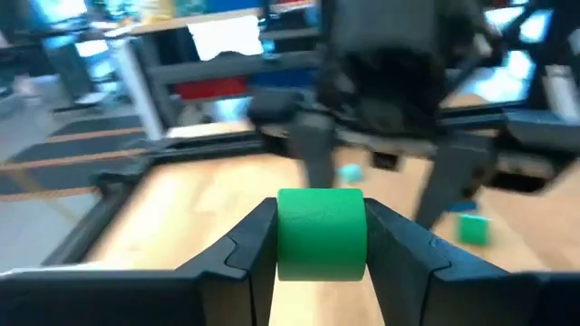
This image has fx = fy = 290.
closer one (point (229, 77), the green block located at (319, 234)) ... The green block located at (319, 234)
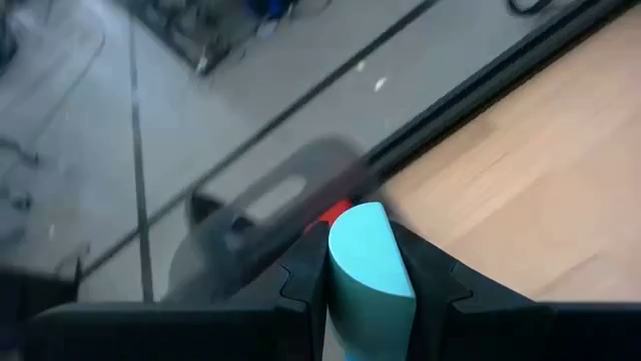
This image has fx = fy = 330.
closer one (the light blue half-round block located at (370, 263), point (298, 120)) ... The light blue half-round block located at (370, 263)
